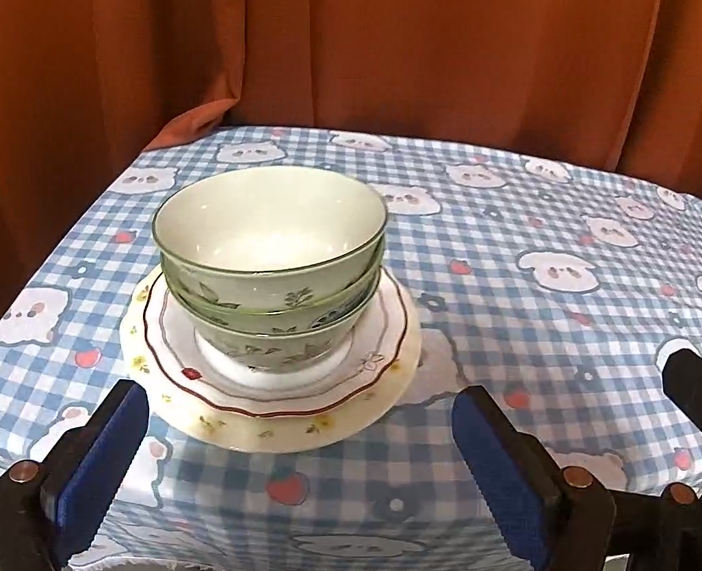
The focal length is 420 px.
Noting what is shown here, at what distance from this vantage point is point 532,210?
1.811 ft

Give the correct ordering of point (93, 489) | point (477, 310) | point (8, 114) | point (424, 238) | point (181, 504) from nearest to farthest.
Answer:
point (93, 489) < point (181, 504) < point (477, 310) < point (424, 238) < point (8, 114)

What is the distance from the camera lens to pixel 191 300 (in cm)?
19.1

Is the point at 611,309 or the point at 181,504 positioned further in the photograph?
the point at 611,309

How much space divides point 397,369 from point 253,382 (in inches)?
3.53

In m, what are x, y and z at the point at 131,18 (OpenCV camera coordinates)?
(-0.314, -0.399, 0.470)

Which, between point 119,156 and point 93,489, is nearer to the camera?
point 93,489

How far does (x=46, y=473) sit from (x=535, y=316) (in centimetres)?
39.9

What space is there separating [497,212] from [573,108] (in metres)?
0.322

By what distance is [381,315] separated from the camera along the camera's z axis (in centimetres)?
28.9

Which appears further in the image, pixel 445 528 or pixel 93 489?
pixel 445 528

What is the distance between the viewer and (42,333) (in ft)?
0.932

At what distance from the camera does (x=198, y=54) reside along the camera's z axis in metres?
0.594

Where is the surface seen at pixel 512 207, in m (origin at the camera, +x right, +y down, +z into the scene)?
(0.225, -0.105, 0.547)

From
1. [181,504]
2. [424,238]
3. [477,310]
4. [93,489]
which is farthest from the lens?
[424,238]

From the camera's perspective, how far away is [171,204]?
22.3 centimetres

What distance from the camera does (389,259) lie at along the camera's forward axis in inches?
16.61

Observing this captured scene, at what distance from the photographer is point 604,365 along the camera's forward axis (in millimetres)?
343

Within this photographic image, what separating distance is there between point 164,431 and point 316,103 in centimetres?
55.7

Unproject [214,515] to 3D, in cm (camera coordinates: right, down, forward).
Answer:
(-7.9, 14.2, 22.0)

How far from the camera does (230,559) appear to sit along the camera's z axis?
280mm

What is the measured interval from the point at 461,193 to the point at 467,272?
0.583 feet

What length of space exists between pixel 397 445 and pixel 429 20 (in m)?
0.582
